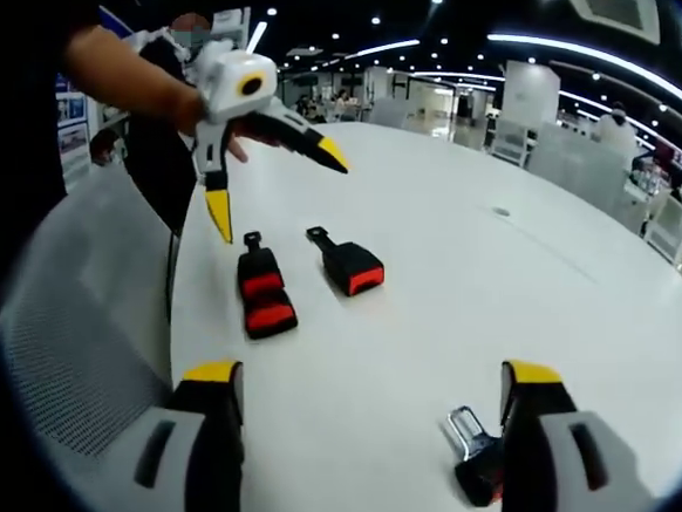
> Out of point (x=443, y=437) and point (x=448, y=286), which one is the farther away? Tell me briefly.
Point (x=448, y=286) lies farther out.
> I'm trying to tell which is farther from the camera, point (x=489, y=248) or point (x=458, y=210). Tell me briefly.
It would be point (x=458, y=210).
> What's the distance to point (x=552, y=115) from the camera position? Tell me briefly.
Depth: 2588 mm.
